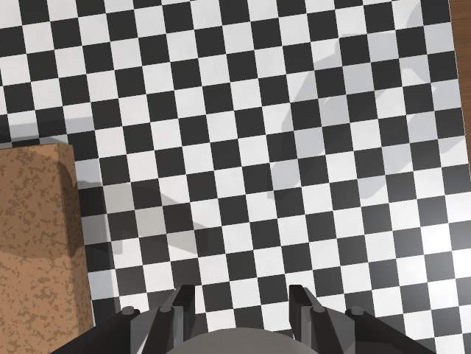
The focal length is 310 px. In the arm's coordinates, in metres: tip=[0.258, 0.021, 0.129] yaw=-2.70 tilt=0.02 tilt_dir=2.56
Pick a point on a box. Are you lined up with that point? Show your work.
Box: at (9, 249)
Where the gripper would land: (240, 266)
Error right in the image ≈ -0.145 m
Error up in the image ≈ 0.019 m
Image right, in the arm's axes = (cos(yaw), sin(yaw)) = (cos(-2.70), sin(-2.70)) = (-0.904, -0.427)
Image up, in the arm's axes = (-sin(yaw), cos(yaw)) = (0.427, -0.904)
Move = error right · image right + error up · image up = -0.145 · (-0.904, -0.427) + 0.019 · (0.427, -0.904) = (0.139, 0.045) m
Target = tip + move = (0.258, 0.021) + (0.139, 0.045) = (0.397, 0.066) m
Distance to move = √(0.139² + 0.045²) = 0.146 m
Lined up (within 0.02 m)? 0.146 ≥ 0.02, so no
